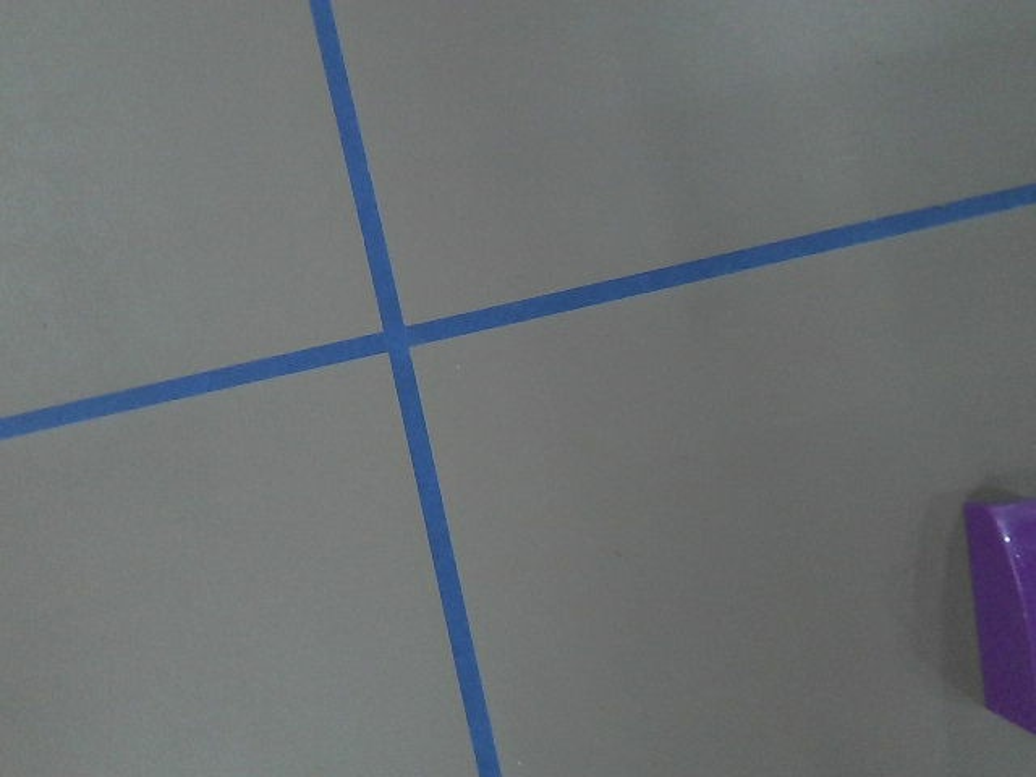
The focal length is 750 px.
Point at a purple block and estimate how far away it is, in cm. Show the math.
Position in the image: (1001, 530)
Edges: (1000, 505), (1000, 714)
Size in the image = 714 - 505 = 209 px
True size ≈ 9.5 cm
Distance from the camera = focal length · true size / size in the image = 750 · 9.5 / 209 = 34.1 cm
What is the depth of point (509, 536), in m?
0.34
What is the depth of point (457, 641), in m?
0.34
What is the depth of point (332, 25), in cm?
35.3
